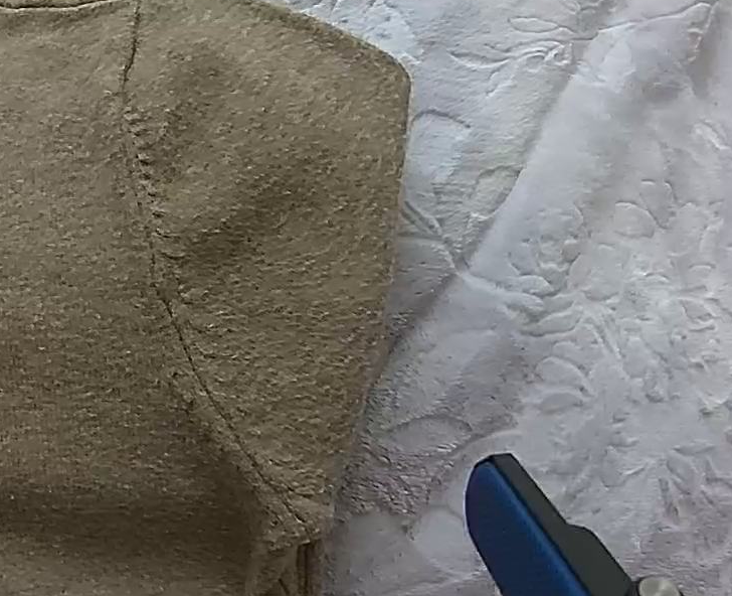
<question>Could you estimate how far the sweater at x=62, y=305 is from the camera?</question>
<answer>0.170 metres</answer>
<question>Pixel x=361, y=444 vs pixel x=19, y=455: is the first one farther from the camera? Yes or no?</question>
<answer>yes</answer>
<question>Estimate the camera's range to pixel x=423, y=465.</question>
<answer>0.220 metres</answer>
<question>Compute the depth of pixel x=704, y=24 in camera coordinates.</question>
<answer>0.272 metres</answer>
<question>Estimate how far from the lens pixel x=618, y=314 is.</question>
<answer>0.243 metres</answer>
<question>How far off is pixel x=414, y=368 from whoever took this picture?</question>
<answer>0.226 metres</answer>
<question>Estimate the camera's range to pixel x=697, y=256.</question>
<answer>0.253 metres</answer>
